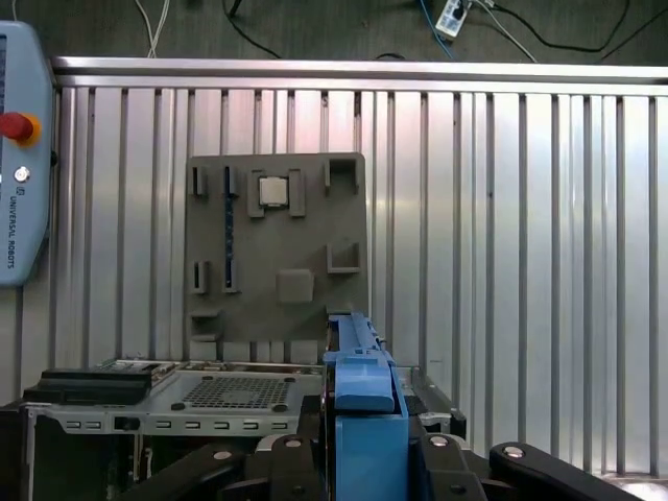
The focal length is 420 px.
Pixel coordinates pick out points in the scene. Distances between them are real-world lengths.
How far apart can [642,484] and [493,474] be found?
0.526m

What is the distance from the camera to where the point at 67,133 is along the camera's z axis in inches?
19.37

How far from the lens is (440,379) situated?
1.609 ft

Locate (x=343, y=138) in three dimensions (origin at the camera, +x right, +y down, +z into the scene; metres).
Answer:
(0.015, -0.140, 0.497)

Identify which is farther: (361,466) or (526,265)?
(526,265)

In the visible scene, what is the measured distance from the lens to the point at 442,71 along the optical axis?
498mm

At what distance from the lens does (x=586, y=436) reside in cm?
49.1

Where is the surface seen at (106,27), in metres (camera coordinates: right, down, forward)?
(-0.745, -0.756, 1.359)

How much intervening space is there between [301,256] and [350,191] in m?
0.095

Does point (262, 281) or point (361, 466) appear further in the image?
point (262, 281)

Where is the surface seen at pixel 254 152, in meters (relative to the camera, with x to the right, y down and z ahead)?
(-0.093, -0.123, 0.496)

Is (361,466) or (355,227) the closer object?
(361,466)

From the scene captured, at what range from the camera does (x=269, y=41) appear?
135.6 centimetres

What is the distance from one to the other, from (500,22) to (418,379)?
4.517 ft

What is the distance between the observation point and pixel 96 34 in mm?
1359

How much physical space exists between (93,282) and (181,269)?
106 mm

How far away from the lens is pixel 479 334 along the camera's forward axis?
1.617 ft

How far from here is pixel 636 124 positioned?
0.501 metres

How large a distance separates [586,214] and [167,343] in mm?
526

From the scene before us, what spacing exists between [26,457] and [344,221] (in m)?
0.359

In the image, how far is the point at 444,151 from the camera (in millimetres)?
498
